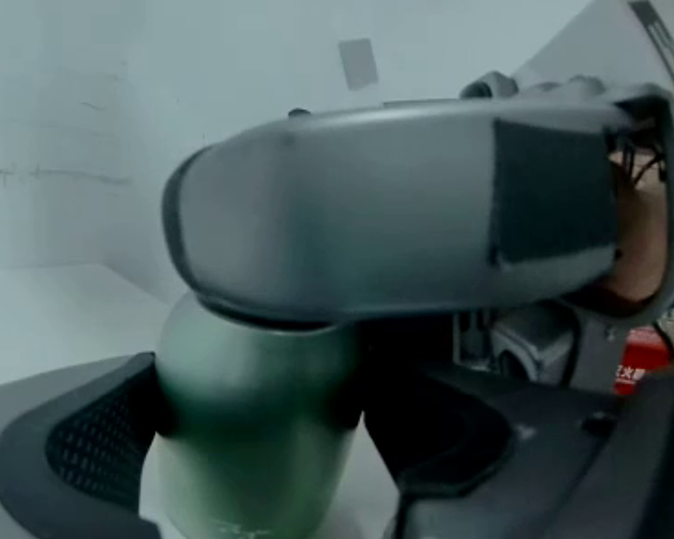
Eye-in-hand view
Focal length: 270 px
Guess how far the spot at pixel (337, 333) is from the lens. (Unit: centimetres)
Roughly 9.4 centimetres from the viewpoint.
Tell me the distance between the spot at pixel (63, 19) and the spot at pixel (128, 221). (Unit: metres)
About 0.361 metres.
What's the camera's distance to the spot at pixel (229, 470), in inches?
Roughly 3.7 inches from the viewpoint.
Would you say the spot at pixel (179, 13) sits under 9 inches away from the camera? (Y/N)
N.
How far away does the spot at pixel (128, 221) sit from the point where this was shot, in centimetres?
I'd estimate 38.4 centimetres.
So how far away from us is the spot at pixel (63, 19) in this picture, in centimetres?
Roughly 16.7 centimetres from the viewpoint.
